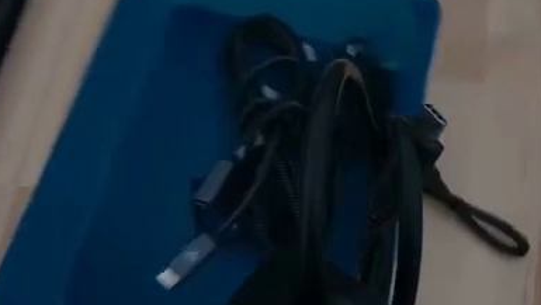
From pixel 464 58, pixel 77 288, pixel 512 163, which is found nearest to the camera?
pixel 77 288

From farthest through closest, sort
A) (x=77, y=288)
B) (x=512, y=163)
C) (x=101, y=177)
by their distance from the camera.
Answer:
(x=512, y=163) → (x=101, y=177) → (x=77, y=288)

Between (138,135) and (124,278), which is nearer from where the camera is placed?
(124,278)

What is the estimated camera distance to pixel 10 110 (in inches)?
12.05

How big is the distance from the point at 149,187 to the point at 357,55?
16.7cm

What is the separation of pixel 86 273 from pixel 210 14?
20.1cm

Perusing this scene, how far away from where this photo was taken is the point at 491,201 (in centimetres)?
31.9

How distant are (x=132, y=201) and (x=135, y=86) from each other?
0.08 metres

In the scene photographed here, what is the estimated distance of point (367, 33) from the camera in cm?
32.0

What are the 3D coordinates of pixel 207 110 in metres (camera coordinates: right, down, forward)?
(-0.044, -0.029, 0.320)

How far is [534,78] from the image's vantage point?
0.36 m

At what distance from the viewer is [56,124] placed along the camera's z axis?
0.31 m

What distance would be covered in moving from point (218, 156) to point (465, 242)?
17.7cm

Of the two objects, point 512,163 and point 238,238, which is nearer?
point 238,238

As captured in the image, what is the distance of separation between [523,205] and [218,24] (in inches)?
9.98

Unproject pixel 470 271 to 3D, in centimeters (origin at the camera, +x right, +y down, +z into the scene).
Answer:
(13.3, 8.0, 30.0)

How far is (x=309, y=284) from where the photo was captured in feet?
0.27

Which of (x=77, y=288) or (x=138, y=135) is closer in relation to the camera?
(x=77, y=288)

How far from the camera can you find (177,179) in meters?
0.30

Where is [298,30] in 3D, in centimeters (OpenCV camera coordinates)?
(2.0, -8.6, 33.2)

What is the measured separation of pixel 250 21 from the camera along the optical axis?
0.33m

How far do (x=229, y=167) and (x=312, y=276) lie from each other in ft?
0.58

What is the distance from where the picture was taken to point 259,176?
261 millimetres
